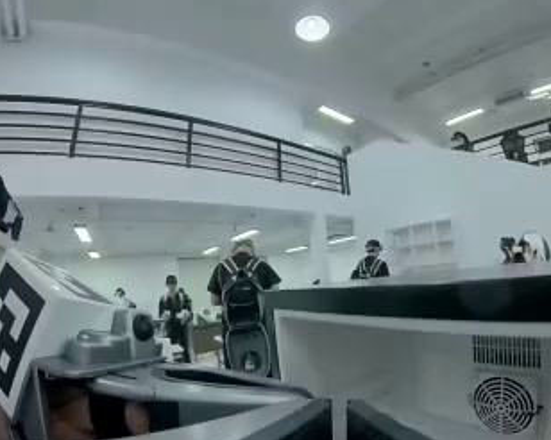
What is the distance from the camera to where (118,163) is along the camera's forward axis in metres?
3.525

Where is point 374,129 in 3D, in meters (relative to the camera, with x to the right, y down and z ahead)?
(2.228, -2.177, 5.992)

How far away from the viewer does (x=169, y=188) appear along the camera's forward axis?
12.457ft

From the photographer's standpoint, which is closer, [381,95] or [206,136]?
[206,136]

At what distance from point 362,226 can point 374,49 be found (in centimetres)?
339.1

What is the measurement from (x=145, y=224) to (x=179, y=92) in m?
2.160

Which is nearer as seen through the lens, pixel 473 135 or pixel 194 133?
pixel 194 133

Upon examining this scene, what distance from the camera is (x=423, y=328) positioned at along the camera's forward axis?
0.455 feet

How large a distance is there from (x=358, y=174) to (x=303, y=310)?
510.6 centimetres

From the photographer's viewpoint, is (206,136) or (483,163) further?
(206,136)

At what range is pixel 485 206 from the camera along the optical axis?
2.900 meters

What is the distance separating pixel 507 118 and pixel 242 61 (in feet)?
18.504

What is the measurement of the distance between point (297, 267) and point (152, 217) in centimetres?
306.8

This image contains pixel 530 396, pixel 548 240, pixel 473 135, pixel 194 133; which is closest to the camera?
pixel 530 396

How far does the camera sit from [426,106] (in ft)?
19.204

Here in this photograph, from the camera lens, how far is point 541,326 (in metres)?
0.079

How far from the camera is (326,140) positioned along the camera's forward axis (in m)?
5.690

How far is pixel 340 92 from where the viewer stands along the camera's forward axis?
220.77 inches

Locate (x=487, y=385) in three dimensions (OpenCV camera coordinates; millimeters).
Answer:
(260, 203, 228)

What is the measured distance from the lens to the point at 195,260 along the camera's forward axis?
5978 millimetres

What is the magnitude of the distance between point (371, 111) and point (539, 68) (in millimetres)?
3843

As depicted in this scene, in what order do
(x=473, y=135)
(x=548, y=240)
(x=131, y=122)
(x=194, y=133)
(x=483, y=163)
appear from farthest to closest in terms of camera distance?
(x=473, y=135)
(x=194, y=133)
(x=131, y=122)
(x=483, y=163)
(x=548, y=240)

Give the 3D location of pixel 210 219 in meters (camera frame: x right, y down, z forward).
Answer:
(-1.095, -0.026, 4.636)
